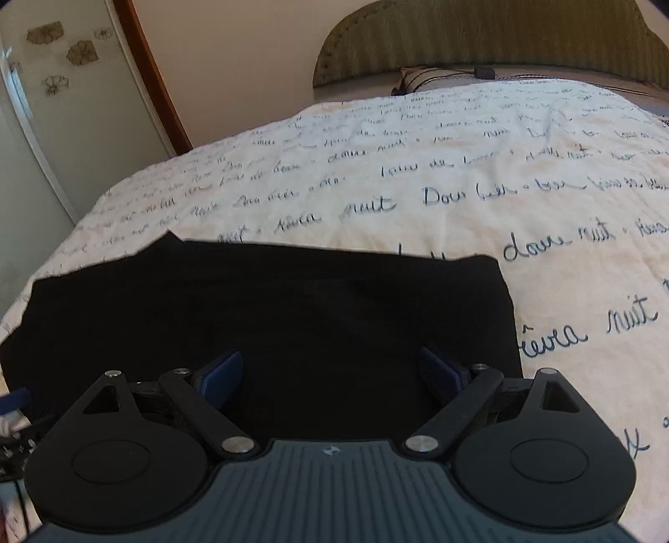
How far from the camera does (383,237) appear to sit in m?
0.226

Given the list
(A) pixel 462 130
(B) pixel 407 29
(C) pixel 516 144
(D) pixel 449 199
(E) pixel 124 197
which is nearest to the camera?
(D) pixel 449 199

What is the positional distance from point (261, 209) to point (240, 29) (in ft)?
4.254

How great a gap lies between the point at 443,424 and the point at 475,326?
90 millimetres

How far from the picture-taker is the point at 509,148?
0.287m

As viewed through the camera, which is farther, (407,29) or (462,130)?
(407,29)

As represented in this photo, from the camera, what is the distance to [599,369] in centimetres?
11.0

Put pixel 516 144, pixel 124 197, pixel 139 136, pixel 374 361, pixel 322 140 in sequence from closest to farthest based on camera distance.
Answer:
pixel 374 361 < pixel 516 144 < pixel 322 140 < pixel 124 197 < pixel 139 136

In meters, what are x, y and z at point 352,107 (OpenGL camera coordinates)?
(0.032, 0.350, -0.561)

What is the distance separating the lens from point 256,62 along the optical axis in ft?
3.675

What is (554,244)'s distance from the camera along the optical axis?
174 mm

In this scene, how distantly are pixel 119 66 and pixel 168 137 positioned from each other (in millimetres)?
503

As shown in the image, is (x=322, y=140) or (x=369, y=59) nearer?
(x=322, y=140)

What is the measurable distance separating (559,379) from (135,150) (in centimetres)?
156.0

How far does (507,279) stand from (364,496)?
0.161m

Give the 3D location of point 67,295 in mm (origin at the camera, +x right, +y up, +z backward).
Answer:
(-357, -19, -300)

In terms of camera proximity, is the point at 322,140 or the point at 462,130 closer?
the point at 462,130

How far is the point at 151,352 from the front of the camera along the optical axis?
7.10 inches

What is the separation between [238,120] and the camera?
4.376ft

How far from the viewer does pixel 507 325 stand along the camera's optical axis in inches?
5.52

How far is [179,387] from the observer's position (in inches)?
3.14

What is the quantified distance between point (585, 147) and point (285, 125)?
52.8 centimetres

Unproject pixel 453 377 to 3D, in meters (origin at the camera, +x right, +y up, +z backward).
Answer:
(0.039, -0.032, -0.097)
